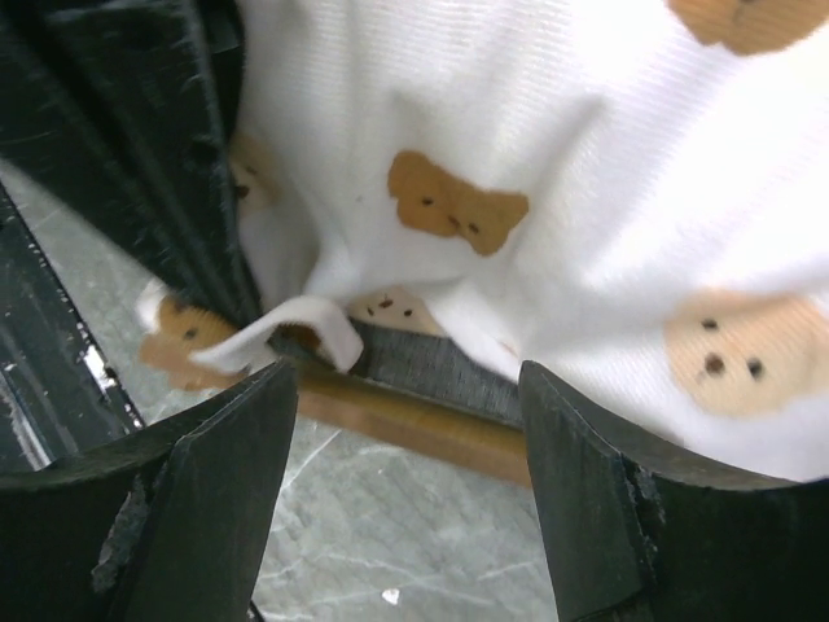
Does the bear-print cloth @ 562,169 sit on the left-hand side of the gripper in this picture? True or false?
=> False.
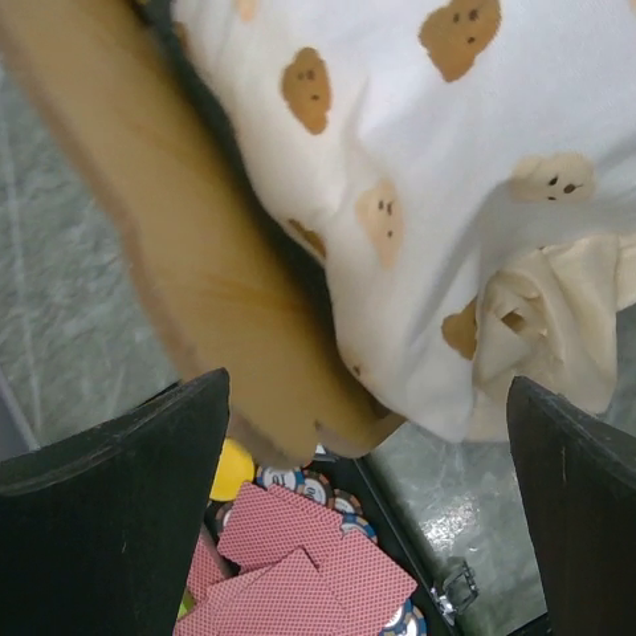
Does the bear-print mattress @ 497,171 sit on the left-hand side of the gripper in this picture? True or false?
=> False.
